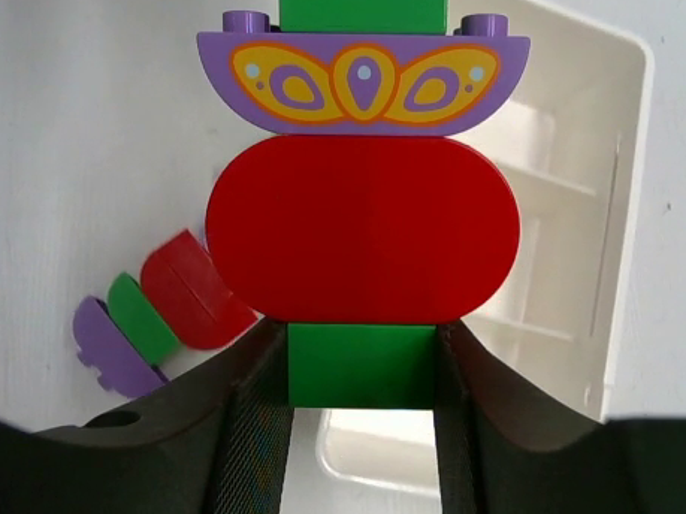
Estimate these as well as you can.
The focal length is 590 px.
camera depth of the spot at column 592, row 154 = 35 cm
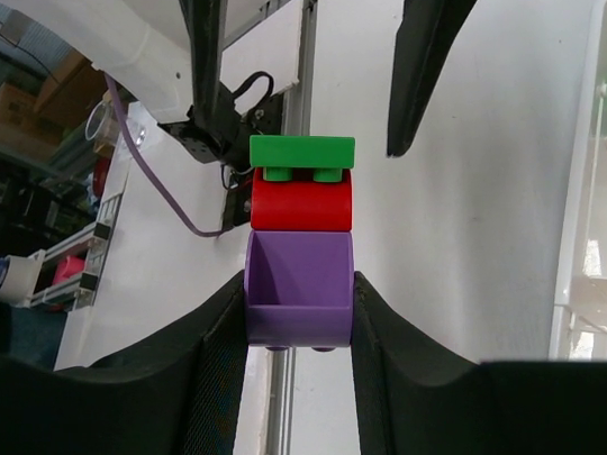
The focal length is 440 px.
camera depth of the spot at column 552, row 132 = 35 cm
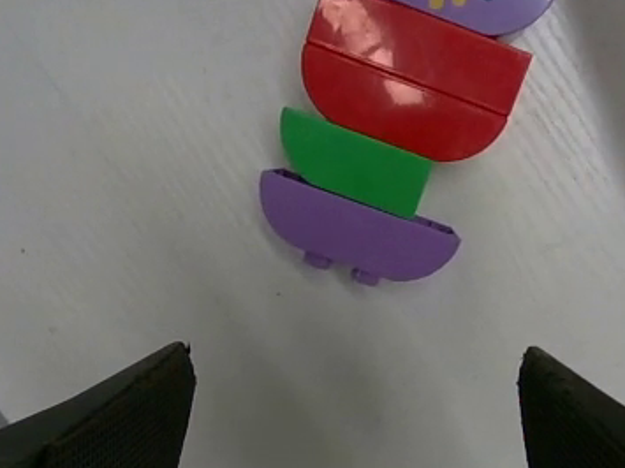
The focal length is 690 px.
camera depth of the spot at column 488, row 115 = 20 cm
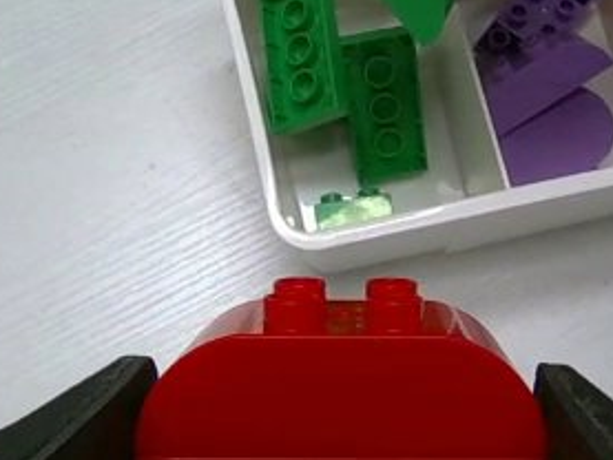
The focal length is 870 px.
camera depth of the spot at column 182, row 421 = 13 cm
